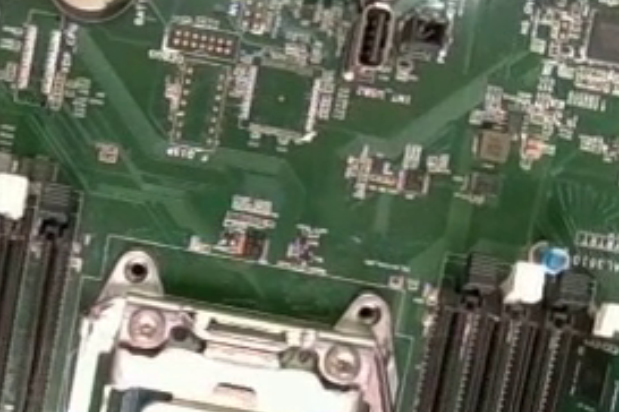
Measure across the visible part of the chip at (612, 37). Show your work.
True size ≈ 1.3 cm
Edge pixels: (608, 63), (618, 10)
Size in the image = √((618 - 608)² + (63 - 10)²) = 54 px
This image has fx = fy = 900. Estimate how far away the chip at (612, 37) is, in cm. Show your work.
Distance from the camera = focal length × true size / size in the image = 900 × 1.3 / 54 = 21.7 cm
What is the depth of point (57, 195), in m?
0.194
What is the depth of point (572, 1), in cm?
20.9
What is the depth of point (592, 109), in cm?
21.1
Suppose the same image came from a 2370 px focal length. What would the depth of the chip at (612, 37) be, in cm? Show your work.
Distance from the camera = focal length × true size / size in the image = 2370 × 1.3 / 54 = 57.1 cm
